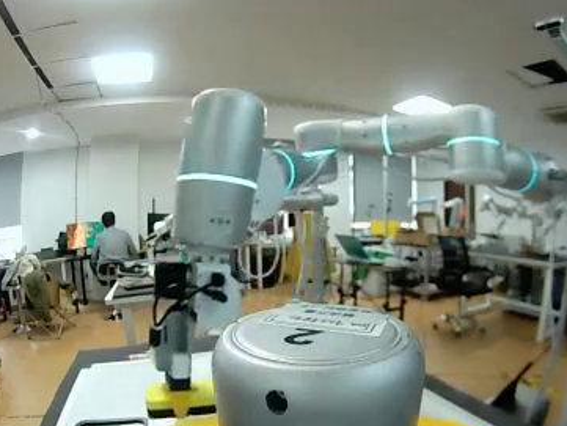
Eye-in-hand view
Compute the depth of pixel <137, 104> in camera coordinates. Round it. Reply in plain English. -> 3.6 meters or so.
what is the distance from camera to pixel <96, 104> minus the distance to pixel <316, 225>
Round it. Reply in plain English. -> I'd say 0.9 meters.
From where the camera stands, is pixel <181, 96> or pixel <357, 134> closer? Reply in plain English. -> Pixel <357, 134> is closest.
From the camera, how far is pixel <51, 368>? Round it. Reply in plain English. -> The depth is 2.0 meters.
Guess how far pixel <399, 35> is from the lens. Round it. Reply in plain English. -> I'd estimate 2.5 meters.
What is the true 3D distance from pixel <51, 368> to pixel <181, 96>? Round it. Reply in plain English. -> Estimated: 3.2 meters.
